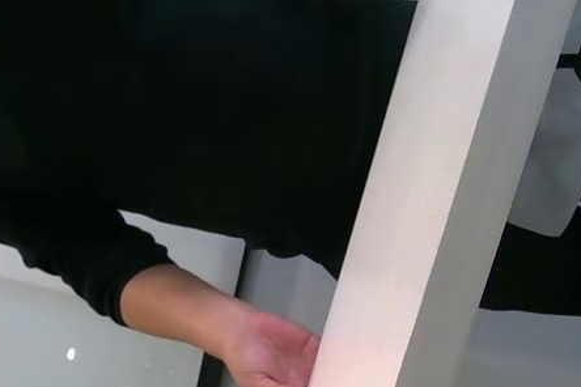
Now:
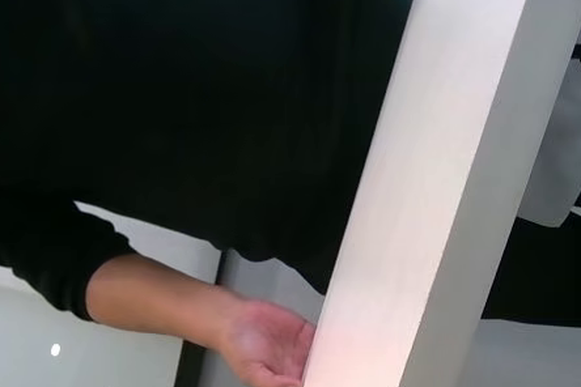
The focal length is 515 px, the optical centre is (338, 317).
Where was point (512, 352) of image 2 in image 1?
[524, 347]
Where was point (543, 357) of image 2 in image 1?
[554, 352]
